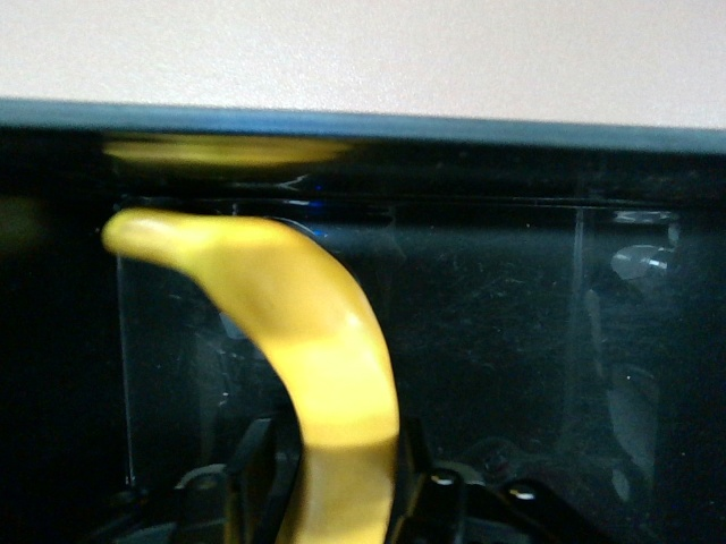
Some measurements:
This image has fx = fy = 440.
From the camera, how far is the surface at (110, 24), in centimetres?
14.6 cm
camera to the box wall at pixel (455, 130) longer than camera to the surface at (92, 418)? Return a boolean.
false
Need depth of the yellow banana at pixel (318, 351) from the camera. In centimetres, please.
13.5 cm
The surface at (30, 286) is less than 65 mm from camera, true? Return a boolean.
false
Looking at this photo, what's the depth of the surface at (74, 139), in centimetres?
7.5 cm
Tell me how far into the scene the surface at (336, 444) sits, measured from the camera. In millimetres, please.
140 mm
